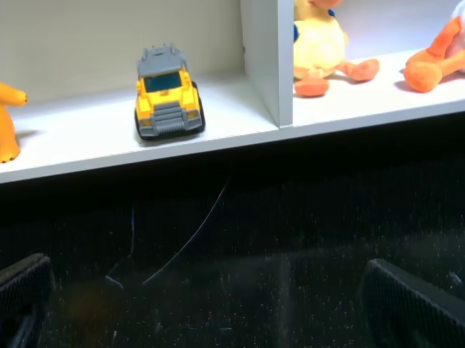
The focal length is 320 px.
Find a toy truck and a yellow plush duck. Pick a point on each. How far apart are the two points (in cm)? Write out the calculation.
Toy truck: pixel (168, 110), depth ≈ 28.3 cm
Yellow plush duck: pixel (321, 40), depth ≈ 32.3 cm
Offset in the image plane ≈ 17.1 cm
Depth offset = 32.3 − 28.3 = 4.0 cm
Straight-line distance = √(offset in the image plane² + depth offset²) = √(17.1² + 4.0²) = 17.6 cm
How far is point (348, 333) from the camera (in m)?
0.223
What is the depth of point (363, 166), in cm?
38.5
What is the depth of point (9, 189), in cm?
47.1
